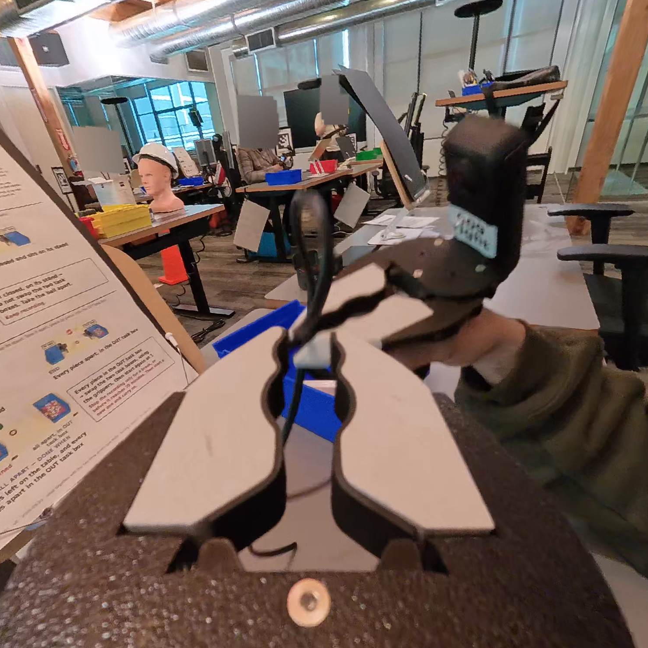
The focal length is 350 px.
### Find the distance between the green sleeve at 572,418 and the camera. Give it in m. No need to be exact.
~0.29 m

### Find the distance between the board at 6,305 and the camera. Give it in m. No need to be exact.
~0.35 m

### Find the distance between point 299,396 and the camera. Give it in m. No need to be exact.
~0.23 m

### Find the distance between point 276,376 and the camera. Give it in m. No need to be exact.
~0.10 m

